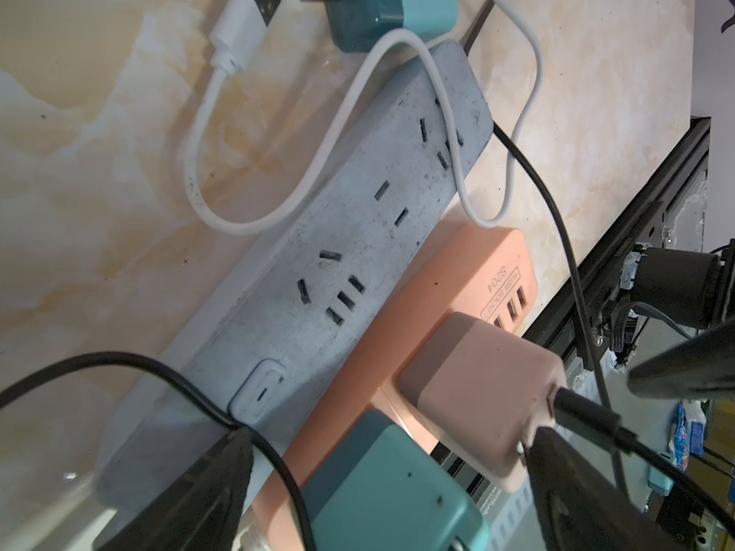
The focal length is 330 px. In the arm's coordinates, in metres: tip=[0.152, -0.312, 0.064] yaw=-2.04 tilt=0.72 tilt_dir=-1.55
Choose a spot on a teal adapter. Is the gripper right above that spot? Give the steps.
Teal adapter: pixel (390, 495)
Spot straight below the gripper: (334, 407)
Error right in the image ≈ -0.001 m
Error up in the image ≈ -0.009 m
Image right, in the arm's axes = (cos(yaw), sin(yaw)) = (cos(-2.04), sin(-2.04)) = (-0.452, -0.892)
Image up, in the arm's axes = (-sin(yaw), cos(yaw)) = (0.892, -0.452)
Move = error right · image right + error up · image up = -0.001 · (-0.452, -0.892) + (-0.009) · (0.892, -0.452) = (-0.008, 0.005) m
Target = tip + move = (0.152, -0.312) + (-0.008, 0.005) = (0.144, -0.307) m
Distance to move = √((-0.008)² + 0.005²) = 0.009 m
Lined up (within 0.02 m)? 0.009 < 0.02, so yes
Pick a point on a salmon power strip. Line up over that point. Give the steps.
Salmon power strip: pixel (466, 275)
Spot straight below the gripper: (334, 407)
Error right in the image ≈ 0.068 m
Error up in the image ≈ 0.037 m
Image right, in the arm's axes = (cos(yaw), sin(yaw)) = (cos(-2.04), sin(-2.04)) = (-0.452, -0.892)
Image up, in the arm's axes = (-sin(yaw), cos(yaw)) = (0.892, -0.452)
Move = error right · image right + error up · image up = 0.068 · (-0.452, -0.892) + 0.037 · (0.892, -0.452) = (0.002, -0.077) m
Target = tip + move = (0.152, -0.312) + (0.002, -0.077) = (0.154, -0.389) m
Distance to move = √(0.002² + (-0.077)²) = 0.077 m
Already lined up (within 0.02 m)? 0.077 ≥ 0.02, so no
